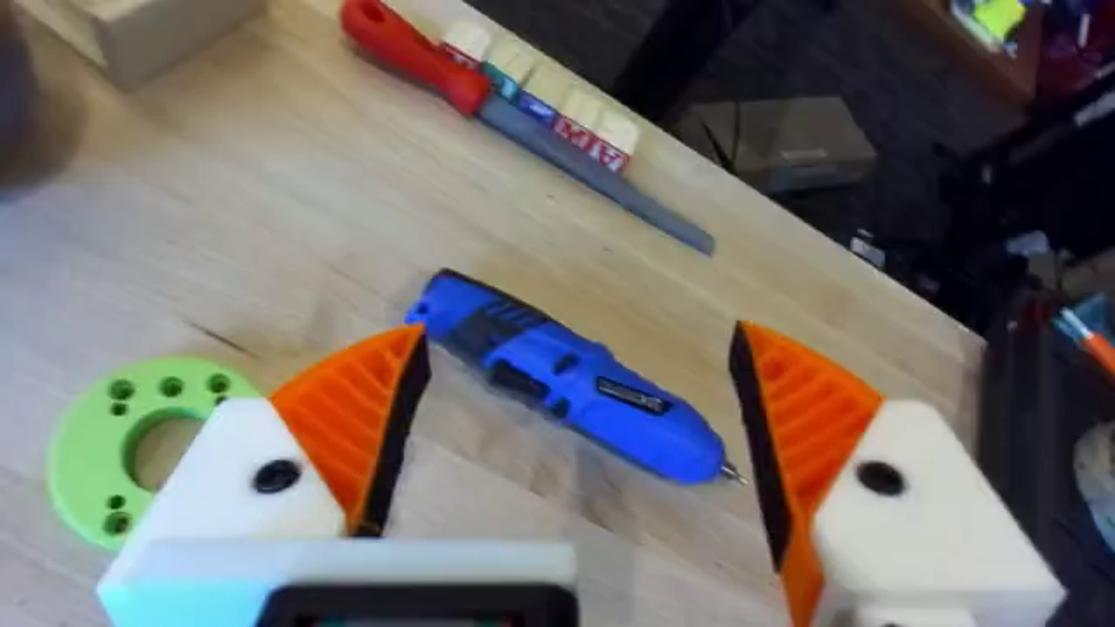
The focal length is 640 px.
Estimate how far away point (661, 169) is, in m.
0.512
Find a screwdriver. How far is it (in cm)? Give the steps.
Pixel: (540, 363)
Endpoints: (564, 423), (606, 347)
Apparent size = √((606 - 564)² + (423 - 347)²) = 87 px
Physical size ≈ 5.1 cm
Depth = focal length · physical size / apparent size = 640 · 5.1 / 87 = 37.5 cm
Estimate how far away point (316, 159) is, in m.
0.393
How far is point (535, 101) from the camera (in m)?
0.452
